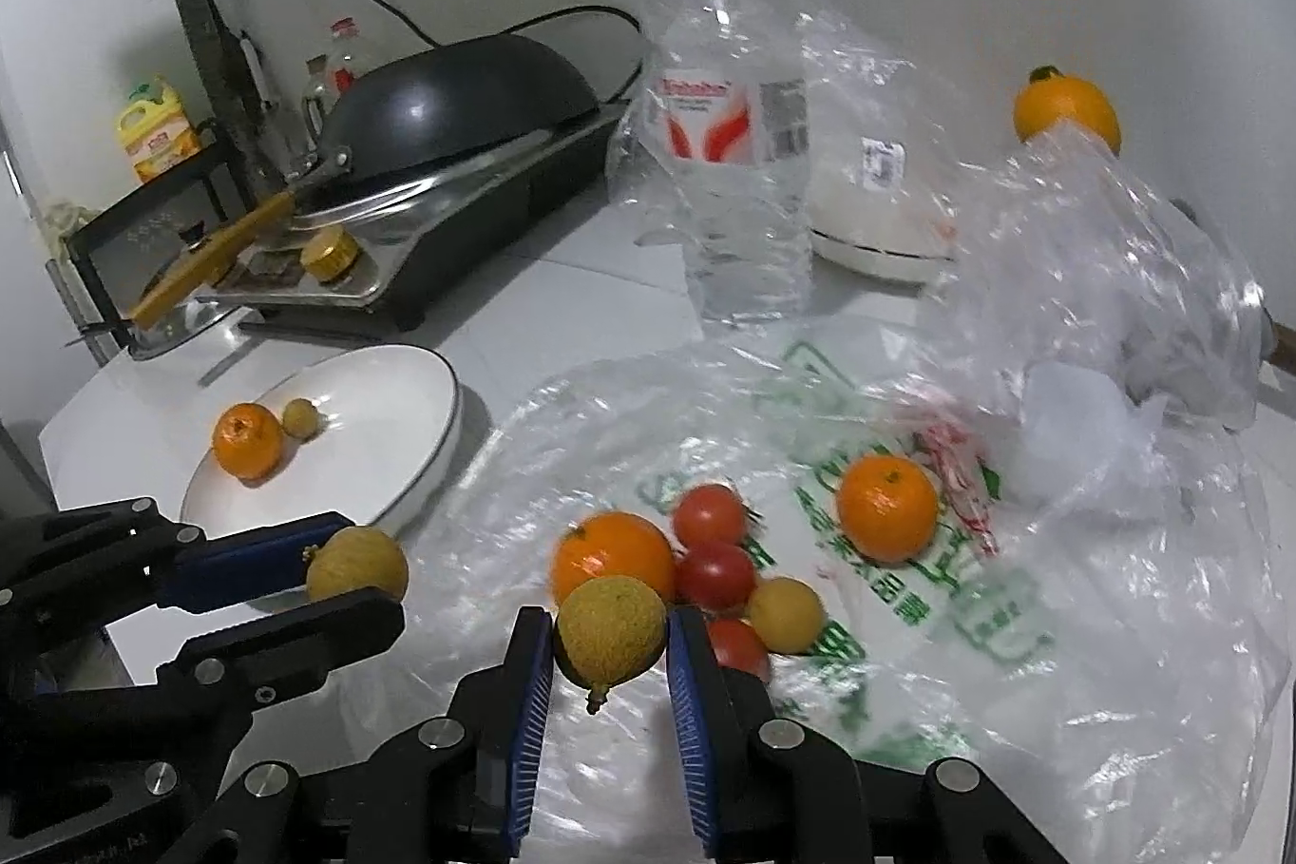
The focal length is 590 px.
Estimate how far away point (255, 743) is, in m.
0.20
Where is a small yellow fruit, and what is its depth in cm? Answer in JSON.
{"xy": [785, 612], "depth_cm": 17.9}
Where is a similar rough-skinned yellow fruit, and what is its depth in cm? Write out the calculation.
Location: (610, 623)
Edges: (562, 670), (656, 593)
Apparent span = sqrt((656 - 562)^2 + (670 - 593)^2) = 122 px
Physical span ≈ 2.5 cm
Distance = focal length * physical span / apparent span = 590 * 2.5 / 122 = 12.1 cm
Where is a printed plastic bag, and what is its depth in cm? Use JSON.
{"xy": [901, 607], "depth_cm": 19.1}
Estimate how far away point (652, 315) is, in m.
0.36
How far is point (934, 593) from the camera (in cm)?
19.0
